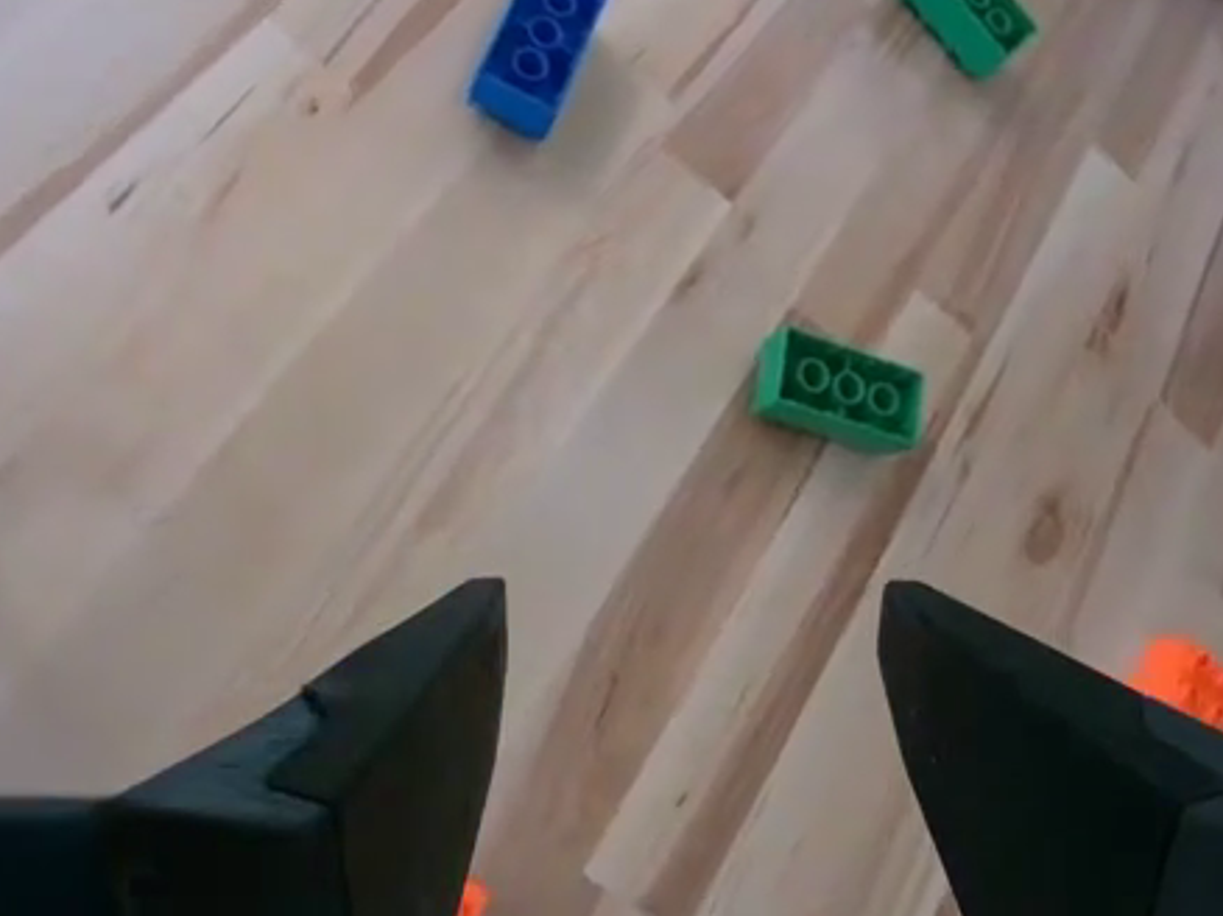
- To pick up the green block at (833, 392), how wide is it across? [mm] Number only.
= 36
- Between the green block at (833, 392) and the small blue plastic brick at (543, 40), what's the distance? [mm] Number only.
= 175
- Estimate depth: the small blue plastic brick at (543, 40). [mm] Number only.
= 343
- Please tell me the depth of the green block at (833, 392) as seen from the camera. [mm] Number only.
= 351
